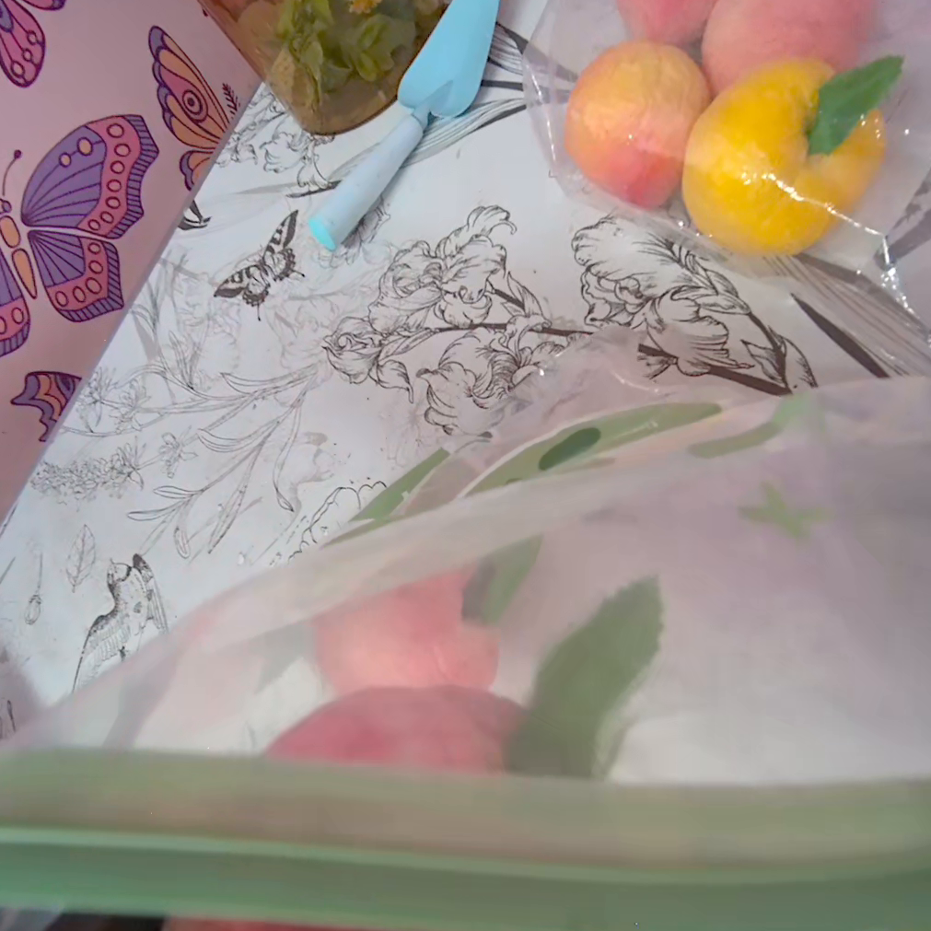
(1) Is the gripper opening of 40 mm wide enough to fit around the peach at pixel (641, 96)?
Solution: no
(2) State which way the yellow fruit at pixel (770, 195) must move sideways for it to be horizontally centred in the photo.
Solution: left
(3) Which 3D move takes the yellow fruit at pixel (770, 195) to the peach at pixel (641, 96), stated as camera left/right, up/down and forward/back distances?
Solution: left by 43 mm / up by 56 mm / forward by 29 mm
